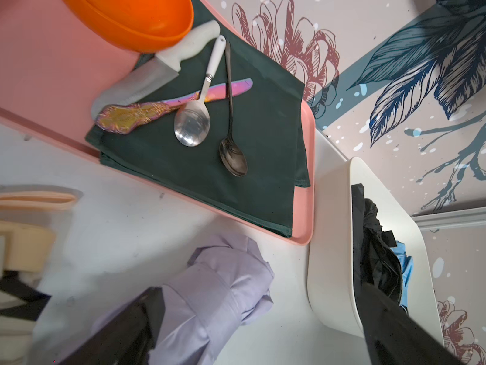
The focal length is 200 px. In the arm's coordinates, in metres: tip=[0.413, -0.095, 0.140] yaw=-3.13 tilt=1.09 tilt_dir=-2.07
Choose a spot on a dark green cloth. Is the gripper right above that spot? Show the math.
Dark green cloth: at (258, 142)
Going straight down, the gripper lands at: (184, 287)
Error right in the image ≈ 0.094 m
Error up in the image ≈ 0.171 m
Image right, in the arm's axes = (cos(yaw), sin(yaw)) = (cos(-3.13), sin(-3.13)) = (-1.000, -0.012)
Image up, in the arm's axes = (-sin(yaw), cos(yaw)) = (0.012, -1.000)
Move = error right × image right + error up × image up = 0.094 × (-1.000, -0.012) + 0.171 × (0.012, -1.000) = (-0.092, -0.172) m
Target = tip + move = (0.413, -0.095) + (-0.092, -0.172) = (0.321, -0.267) m
Length of the move = √((-0.092)² + (-0.172)²) = 0.195 m
Lined up (within 0.02 m)? 0.195 ≥ 0.02, so no
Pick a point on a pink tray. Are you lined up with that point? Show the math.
Pink tray: at (37, 63)
Going straight down, the gripper lands at: (184, 287)
Error right in the image ≈ -0.125 m
Error up in the image ≈ 0.147 m
Image right, in the arm's axes = (cos(yaw), sin(yaw)) = (cos(-3.13), sin(-3.13)) = (-1.000, -0.012)
Image up, in the arm's axes = (-sin(yaw), cos(yaw)) = (0.012, -1.000)
Move = error right × image right + error up × image up = -0.125 × (-1.000, -0.012) + 0.147 × (0.012, -1.000) = (0.127, -0.145) m
Target = tip + move = (0.413, -0.095) + (0.127, -0.145) = (0.540, -0.240) m
Length of the move = √(0.127² + (-0.145)²) = 0.193 m
Lined up (within 0.02 m)? 0.193 ≥ 0.02, so no
